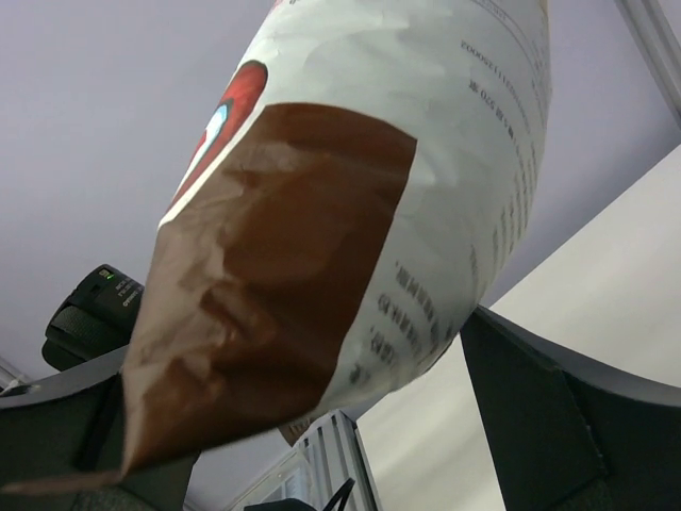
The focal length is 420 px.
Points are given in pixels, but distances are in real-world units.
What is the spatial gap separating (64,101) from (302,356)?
24.04 inches

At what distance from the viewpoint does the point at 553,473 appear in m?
0.086

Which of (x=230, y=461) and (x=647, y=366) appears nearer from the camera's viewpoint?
(x=647, y=366)

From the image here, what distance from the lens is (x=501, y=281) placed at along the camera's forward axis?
66.5 cm

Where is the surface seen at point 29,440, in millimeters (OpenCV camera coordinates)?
(-45, 26, 59)

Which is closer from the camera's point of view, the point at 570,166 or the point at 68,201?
the point at 68,201

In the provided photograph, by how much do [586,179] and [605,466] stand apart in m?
0.700

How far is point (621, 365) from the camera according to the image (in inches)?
16.00

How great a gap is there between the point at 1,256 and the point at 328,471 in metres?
0.535

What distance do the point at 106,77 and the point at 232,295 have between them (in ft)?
1.922

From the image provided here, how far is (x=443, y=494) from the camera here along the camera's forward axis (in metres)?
0.433

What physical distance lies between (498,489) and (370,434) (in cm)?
22.4

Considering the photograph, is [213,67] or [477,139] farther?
[213,67]

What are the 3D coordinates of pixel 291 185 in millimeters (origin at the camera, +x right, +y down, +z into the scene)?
(-10, -13, 74)

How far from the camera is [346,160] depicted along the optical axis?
78 millimetres

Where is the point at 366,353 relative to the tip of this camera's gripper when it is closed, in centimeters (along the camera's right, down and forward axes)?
(0.6, -0.2, -7.3)

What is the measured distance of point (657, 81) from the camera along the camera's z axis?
633 millimetres

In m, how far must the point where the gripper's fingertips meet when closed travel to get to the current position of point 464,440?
0.393

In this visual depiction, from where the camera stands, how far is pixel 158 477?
3.91 inches

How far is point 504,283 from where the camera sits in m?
0.664

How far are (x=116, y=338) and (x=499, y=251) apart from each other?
0.734 ft

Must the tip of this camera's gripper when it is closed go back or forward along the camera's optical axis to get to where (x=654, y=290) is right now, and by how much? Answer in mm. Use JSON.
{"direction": "forward", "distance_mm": 298}

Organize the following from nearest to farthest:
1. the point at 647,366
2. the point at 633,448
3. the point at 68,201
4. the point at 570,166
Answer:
1. the point at 633,448
2. the point at 647,366
3. the point at 68,201
4. the point at 570,166

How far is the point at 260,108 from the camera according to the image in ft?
0.271

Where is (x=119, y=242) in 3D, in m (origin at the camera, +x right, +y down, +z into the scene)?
(-0.311, -0.025, 0.571)

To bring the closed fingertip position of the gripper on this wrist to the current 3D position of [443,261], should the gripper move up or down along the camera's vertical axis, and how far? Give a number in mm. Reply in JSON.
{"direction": "up", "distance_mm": 19}

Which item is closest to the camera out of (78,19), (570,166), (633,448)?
(633,448)
